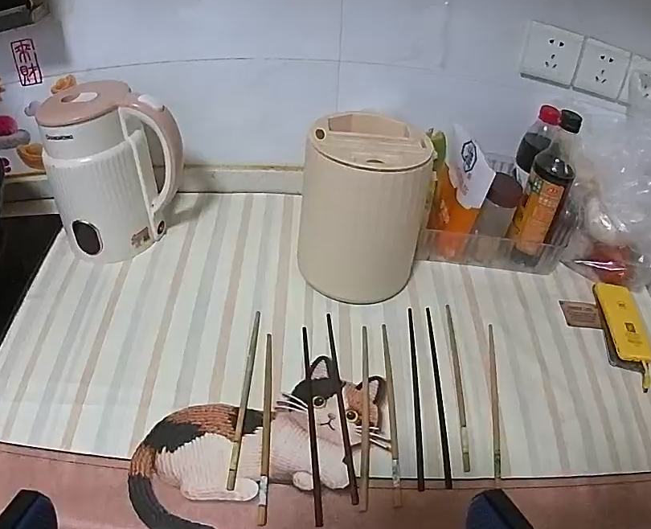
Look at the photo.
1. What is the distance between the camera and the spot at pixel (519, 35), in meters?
0.617 meters
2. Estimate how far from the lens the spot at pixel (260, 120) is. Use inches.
28.4 inches
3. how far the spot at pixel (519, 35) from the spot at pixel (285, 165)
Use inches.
16.4 inches
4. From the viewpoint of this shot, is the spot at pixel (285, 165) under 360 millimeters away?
no
